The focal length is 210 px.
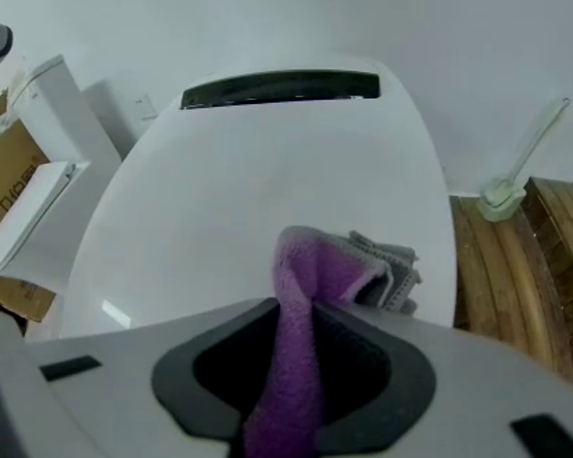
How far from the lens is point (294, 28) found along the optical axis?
1.012 ft

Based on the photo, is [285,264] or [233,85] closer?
[285,264]

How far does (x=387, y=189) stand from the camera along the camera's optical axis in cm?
15.7

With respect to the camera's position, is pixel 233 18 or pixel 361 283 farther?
pixel 233 18

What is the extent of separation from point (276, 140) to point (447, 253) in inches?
7.21

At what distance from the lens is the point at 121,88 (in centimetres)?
48.1

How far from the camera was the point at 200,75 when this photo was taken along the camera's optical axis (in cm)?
42.9

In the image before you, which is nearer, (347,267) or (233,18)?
(347,267)

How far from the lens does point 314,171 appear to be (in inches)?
7.19

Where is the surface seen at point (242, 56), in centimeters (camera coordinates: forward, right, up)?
(37.5, -10.6, 38.8)

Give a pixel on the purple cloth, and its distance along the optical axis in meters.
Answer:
(298, 358), 0.094 meters

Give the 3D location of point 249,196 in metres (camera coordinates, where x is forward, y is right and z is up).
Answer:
(0.187, -0.034, 0.029)

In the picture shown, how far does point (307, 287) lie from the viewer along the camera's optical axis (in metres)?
0.109

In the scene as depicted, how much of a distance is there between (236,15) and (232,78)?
237 millimetres

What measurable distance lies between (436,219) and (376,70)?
0.702ft

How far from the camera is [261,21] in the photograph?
305 millimetres

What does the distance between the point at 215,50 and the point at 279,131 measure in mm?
381

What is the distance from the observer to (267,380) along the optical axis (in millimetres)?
95
